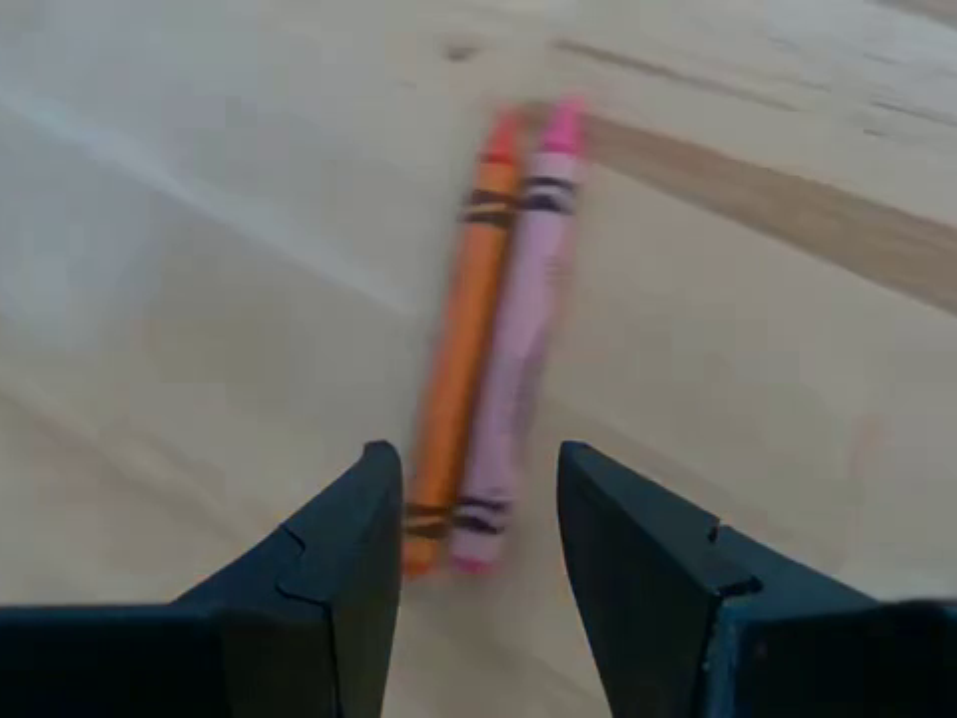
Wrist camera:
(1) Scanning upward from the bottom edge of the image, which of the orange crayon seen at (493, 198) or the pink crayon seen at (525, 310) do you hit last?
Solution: the orange crayon
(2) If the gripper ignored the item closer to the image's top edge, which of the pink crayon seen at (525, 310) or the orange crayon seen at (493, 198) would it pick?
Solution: the pink crayon
